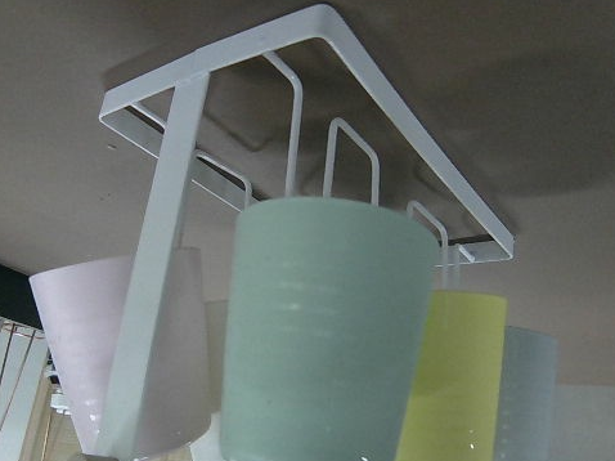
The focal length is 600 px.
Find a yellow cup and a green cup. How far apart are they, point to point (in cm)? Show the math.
Yellow cup: pixel (447, 437), depth ≈ 23.6 cm
Green cup: pixel (332, 273), depth ≈ 18.1 cm
Offset in the image plane ≈ 8.2 cm
Depth offset = 23.6 - 18.1 = 5.5 cm
Distance = sqrt(offset in the image plane^2 + depth offset^2) = sqrt(8.2^2 + 5.5^2) = 9.9 cm
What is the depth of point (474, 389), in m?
0.240
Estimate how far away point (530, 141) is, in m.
0.279
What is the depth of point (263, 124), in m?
0.298
